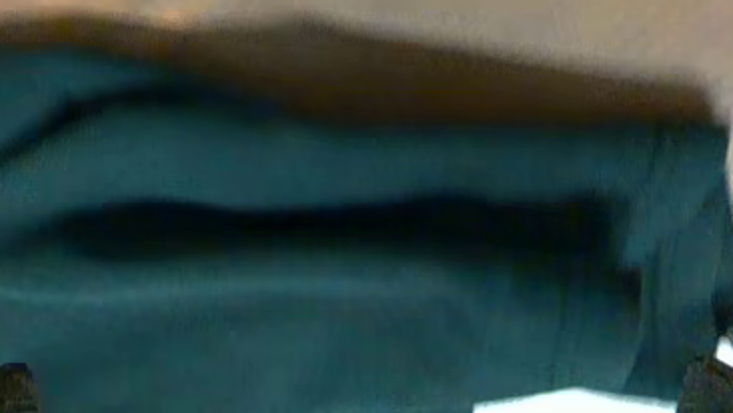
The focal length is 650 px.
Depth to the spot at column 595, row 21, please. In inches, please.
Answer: 7.5 in
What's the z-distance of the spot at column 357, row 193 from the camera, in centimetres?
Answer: 21.6 cm
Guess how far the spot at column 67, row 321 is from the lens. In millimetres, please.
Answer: 241 mm
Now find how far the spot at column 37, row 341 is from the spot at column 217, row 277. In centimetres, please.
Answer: 8.5 cm
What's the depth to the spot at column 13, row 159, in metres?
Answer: 0.220 m
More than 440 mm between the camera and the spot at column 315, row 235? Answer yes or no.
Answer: no
